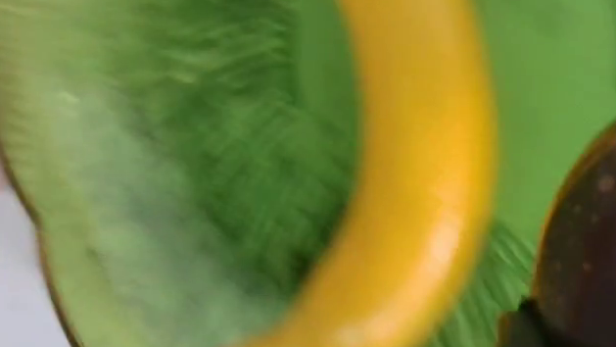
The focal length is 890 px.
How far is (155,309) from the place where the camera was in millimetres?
263

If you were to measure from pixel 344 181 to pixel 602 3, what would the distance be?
0.09m

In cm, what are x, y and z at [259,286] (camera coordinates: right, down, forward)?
(-1.4, 3.3, 26.5)

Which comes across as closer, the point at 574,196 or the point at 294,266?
the point at 574,196

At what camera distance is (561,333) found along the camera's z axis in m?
0.10

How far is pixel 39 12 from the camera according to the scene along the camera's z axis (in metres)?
0.26

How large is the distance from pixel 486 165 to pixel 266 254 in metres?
0.08

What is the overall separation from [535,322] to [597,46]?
0.15m

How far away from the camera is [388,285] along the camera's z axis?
217 millimetres

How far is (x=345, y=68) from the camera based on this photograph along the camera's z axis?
0.26 meters

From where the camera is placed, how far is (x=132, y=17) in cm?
26.6

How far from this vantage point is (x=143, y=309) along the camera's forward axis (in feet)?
0.86

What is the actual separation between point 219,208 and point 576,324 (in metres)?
0.18

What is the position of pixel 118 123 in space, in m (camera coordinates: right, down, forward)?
(-0.054, -0.014, 0.269)

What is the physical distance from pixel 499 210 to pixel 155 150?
0.10 metres

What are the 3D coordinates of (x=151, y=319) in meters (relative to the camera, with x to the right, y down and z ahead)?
(-0.044, 0.041, 0.260)

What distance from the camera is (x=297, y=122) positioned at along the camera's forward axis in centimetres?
26.7

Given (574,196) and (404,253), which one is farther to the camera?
(404,253)

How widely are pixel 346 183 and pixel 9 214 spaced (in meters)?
0.12

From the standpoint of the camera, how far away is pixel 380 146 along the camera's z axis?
21.9 centimetres
